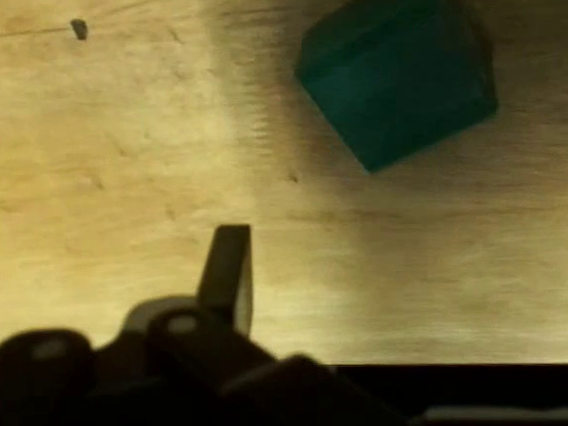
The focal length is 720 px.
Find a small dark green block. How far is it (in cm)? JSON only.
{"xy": [393, 72], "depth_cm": 17.2}
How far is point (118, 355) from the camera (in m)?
0.115
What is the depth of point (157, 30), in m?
0.212
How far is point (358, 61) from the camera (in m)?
0.171
